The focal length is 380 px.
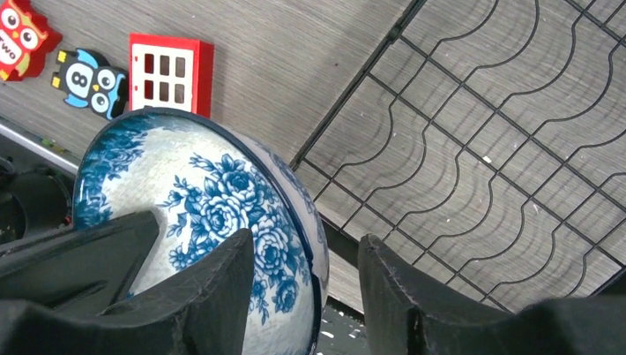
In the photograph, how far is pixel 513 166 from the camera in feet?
1.053

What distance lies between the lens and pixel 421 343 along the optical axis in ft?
0.218

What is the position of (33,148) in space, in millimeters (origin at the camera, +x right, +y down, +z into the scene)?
(-291, -30, 394)

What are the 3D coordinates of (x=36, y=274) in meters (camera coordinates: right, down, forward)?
(-0.105, 0.037, 0.142)

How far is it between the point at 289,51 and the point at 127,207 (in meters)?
0.221

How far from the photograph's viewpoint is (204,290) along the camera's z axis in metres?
0.086

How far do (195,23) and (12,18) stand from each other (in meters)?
0.169

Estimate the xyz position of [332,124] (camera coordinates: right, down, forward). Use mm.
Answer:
(17, -46, 337)

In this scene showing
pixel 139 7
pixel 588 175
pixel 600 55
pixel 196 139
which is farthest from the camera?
pixel 139 7

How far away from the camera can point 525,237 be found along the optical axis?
0.332 m

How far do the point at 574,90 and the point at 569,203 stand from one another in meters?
0.093

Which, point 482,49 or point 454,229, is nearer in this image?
point 482,49

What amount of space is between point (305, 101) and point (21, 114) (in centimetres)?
29.7

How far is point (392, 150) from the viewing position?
0.338 m

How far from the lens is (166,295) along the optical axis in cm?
8.3

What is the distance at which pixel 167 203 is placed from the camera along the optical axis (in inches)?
6.99

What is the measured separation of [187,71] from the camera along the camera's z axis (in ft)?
1.071

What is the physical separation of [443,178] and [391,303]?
263 mm

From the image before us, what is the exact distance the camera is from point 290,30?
1.112 feet

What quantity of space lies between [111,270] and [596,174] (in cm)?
35.7

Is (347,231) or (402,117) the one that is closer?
(402,117)

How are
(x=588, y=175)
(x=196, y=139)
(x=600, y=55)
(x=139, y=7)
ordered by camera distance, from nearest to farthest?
(x=196, y=139), (x=600, y=55), (x=588, y=175), (x=139, y=7)
